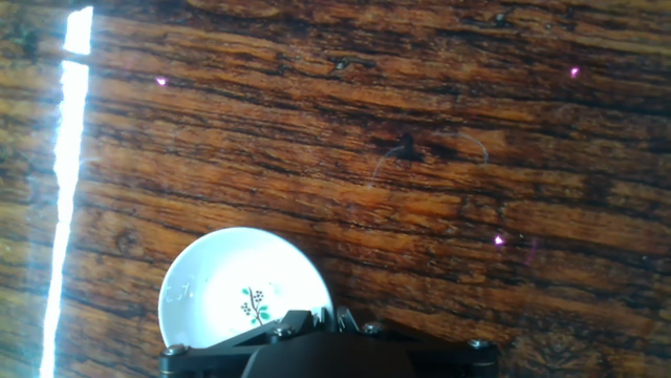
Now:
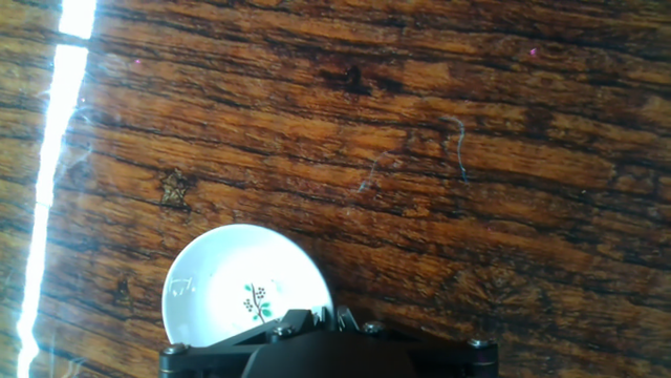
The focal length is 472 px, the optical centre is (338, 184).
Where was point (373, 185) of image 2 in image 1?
[427, 251]
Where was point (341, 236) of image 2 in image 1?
[394, 302]
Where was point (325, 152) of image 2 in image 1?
[376, 218]
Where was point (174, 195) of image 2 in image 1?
hidden
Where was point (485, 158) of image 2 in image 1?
[544, 224]
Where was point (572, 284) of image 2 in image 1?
[634, 348]
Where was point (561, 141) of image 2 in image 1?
[621, 208]
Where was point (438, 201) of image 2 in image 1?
[495, 267]
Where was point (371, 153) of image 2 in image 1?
[424, 219]
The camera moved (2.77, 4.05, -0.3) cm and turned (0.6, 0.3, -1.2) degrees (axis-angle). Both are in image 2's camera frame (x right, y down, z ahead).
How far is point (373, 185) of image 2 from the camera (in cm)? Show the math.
Same point in image 1: (427, 251)
Lens distortion: small
With the camera's turn undone = (427, 251) rotated by (-0.6, -0.3, 1.2) degrees = (423, 258)
Parallax in y = 258 − 185 = 73 px
Pixels from centre = 258 − 184 = 74 px
Depth = (focal length × move down − pixels from centre × move ahead) / parallax = (472 × 4.05 − 74 × (-0.3)) / 73 = (1911.6 − (-22.2)) / 73 = 1933.8 / 73 = 26.5 cm
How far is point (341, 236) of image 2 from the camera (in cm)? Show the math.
Same point in image 1: (394, 302)
Lens distortion: small
With the camera's turn undone = (394, 302) rotated by (-0.6, -0.3, 1.2) degrees = (389, 308)
Parallax in y = 308 − 236 = 72 px
Pixels from centre = 308 − 184 = 124 px
Depth = (focal length × move down − pixels from centre × move ahead) / parallax = (472 × 4.05 − 124 × (-0.3)) / 72 = (1911.6 − (-37.2)) / 72 = 1948.8 / 72 = 27.1 cm
